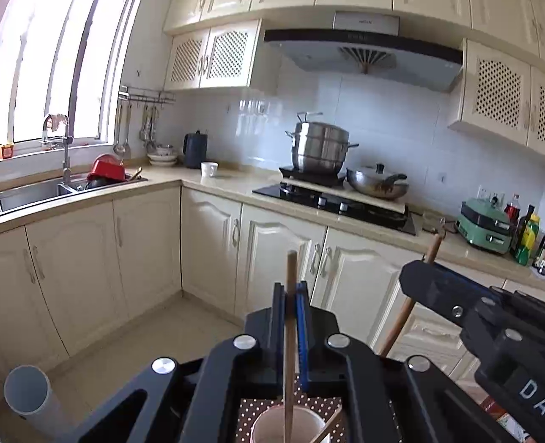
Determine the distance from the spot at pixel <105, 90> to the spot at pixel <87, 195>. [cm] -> 88.0
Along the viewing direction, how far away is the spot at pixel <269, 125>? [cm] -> 160.7
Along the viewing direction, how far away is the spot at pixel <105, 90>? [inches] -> 48.8
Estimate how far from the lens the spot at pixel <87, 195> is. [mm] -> 849
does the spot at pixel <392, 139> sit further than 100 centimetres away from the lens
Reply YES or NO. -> YES.
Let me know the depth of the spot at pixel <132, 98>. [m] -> 1.366
